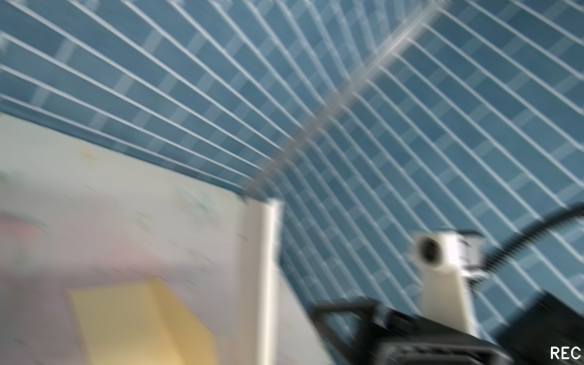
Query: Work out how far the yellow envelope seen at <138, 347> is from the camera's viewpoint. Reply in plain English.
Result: It's about 31.5 cm away.
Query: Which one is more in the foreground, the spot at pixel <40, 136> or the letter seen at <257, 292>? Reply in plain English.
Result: Looks like the letter seen at <257, 292>.
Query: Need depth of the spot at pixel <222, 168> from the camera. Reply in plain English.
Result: Its depth is about 81.0 cm.
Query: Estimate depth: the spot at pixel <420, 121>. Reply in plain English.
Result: 77.8 cm or so.
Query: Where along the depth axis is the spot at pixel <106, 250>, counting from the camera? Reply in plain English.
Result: Estimated at 37.1 cm.
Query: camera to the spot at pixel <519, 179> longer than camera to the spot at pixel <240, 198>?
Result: No.
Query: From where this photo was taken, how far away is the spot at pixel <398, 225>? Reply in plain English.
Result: Roughly 74.6 cm from the viewpoint.
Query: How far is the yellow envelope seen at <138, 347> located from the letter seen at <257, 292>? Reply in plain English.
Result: The distance is about 33.3 cm.
